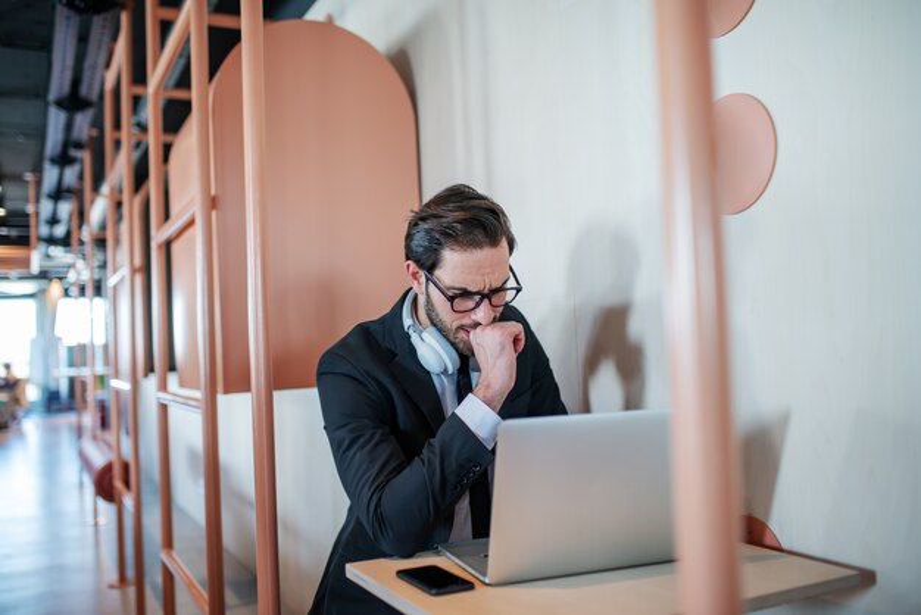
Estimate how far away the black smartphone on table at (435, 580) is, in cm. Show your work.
Edges: (396, 571), (474, 588)
Real size ≈ 12.0 cm
Size in pixels = √((474 − 396)² + (588 − 571)²) = 80 px
Focal length ≈ 770 px
Depth = focal length × real size / size in pixels = 770 × 12.0 / 80 = 115.5 cm
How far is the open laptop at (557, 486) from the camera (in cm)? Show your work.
Edges: (442, 546), (673, 546)
Real size ≈ 35.3 cm
Size in pixels = 673 − 442 = 231 px
Depth = focal length × real size / size in pixels = 770 × 35.3 / 231 = 117.7 cm
